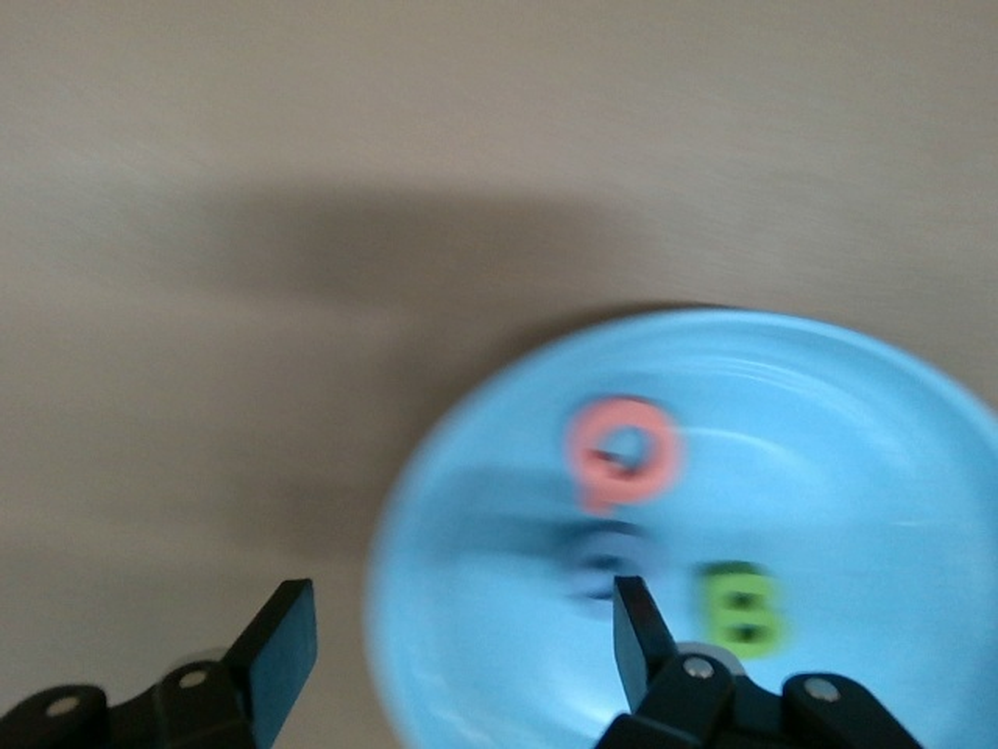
To line up with the blue plate at <839, 467>, the gripper must shift right.
The blue plate at <839, 467> sits eighteen centimetres from the camera.
